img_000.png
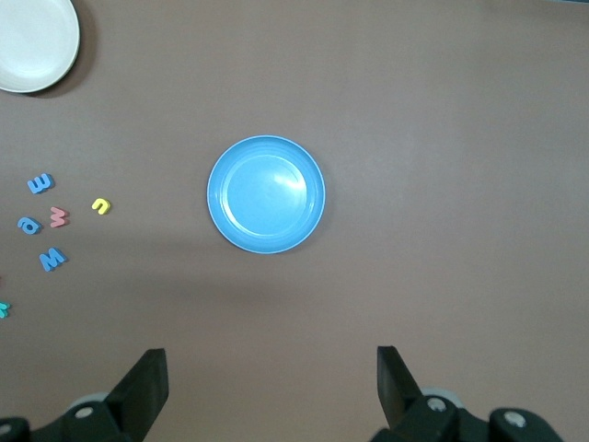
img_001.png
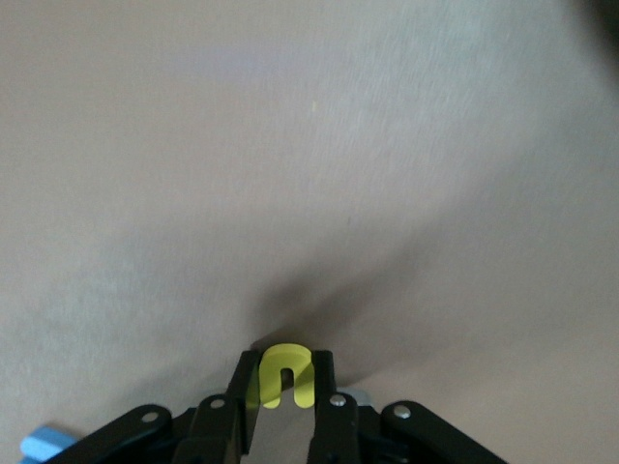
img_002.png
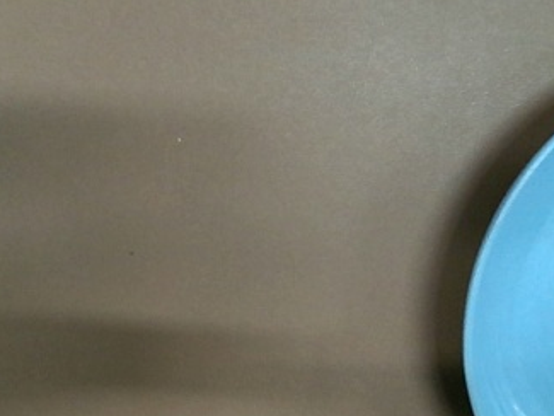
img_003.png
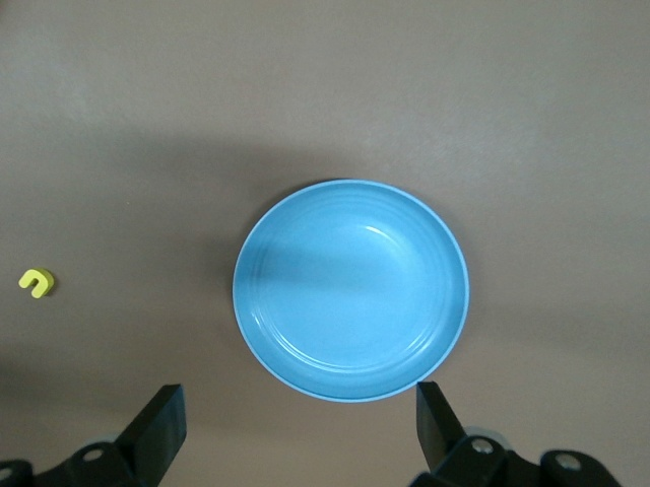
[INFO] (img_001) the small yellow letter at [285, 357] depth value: 5.8 inches.
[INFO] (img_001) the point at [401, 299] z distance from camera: 6.1 inches.
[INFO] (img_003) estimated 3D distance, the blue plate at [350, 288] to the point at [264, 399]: 5.6 inches.
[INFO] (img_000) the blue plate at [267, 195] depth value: 24.2 inches.
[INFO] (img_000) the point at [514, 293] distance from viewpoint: 24.8 inches.
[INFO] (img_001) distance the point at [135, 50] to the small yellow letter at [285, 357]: 5.3 inches.
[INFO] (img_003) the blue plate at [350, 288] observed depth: 13.7 inches.
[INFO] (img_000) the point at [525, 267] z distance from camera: 24.7 inches.
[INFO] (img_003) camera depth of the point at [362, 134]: 12.7 inches.
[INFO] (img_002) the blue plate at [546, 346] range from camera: 10.4 inches.
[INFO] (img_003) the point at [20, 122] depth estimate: 13.1 inches.
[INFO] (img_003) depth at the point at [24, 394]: 15.5 inches.
